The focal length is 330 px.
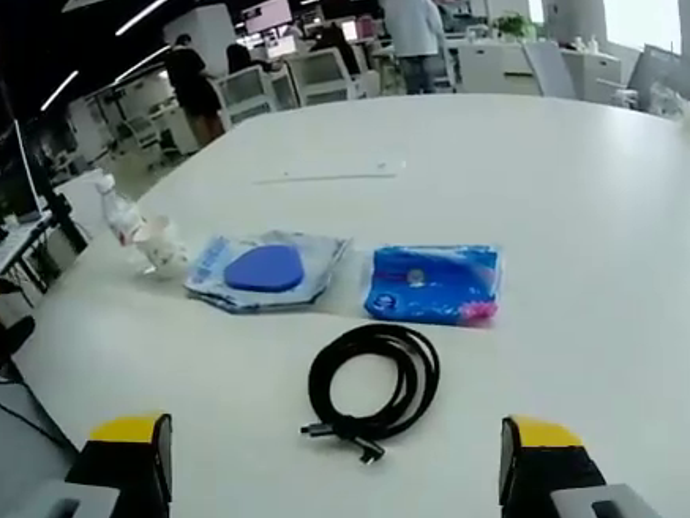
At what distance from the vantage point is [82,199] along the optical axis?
1691 millimetres

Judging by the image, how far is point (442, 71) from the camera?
2464 millimetres

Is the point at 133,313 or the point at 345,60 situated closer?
the point at 133,313

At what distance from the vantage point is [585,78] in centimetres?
197.7

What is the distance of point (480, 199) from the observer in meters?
0.444

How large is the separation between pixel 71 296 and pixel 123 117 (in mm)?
5731

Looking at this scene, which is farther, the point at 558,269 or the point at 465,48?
the point at 465,48

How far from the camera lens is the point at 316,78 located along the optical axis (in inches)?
95.54

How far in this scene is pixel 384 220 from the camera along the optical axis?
0.451 metres

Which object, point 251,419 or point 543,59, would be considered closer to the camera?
point 251,419

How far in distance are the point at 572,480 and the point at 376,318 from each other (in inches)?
10.62

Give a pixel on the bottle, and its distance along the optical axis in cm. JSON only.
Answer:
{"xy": [122, 218], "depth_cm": 42.4}

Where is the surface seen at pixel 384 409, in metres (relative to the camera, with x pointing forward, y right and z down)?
(0.235, 0.031, 0.114)

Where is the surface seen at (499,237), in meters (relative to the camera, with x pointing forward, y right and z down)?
(0.373, 0.187, -0.027)

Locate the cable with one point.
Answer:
[375, 378]

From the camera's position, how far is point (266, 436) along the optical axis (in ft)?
0.799

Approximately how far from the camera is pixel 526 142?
57.0 cm

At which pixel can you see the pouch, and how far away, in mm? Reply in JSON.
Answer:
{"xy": [264, 269], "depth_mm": 401}

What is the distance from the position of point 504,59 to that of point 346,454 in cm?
313.7

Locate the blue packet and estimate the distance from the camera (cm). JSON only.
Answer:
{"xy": [433, 283], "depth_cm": 32.8}

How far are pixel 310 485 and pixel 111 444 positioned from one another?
18.1cm
